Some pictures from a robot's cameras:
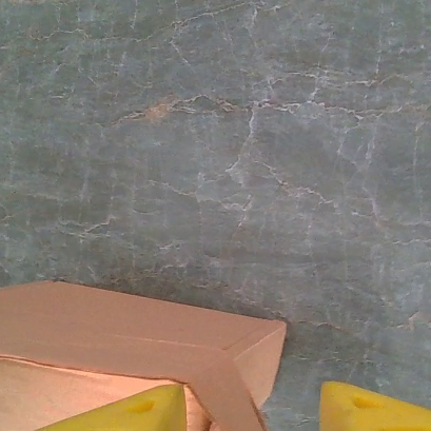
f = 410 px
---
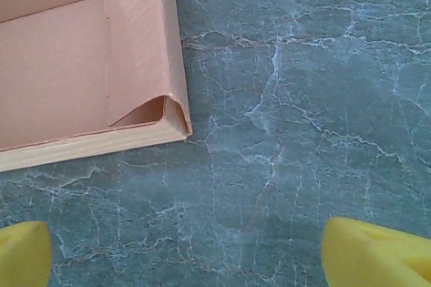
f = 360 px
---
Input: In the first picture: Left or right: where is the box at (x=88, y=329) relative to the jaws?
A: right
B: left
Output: B
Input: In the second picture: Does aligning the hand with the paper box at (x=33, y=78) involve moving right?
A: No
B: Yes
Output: A
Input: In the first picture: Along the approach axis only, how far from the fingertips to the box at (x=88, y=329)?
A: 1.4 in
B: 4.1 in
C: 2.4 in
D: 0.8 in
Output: C
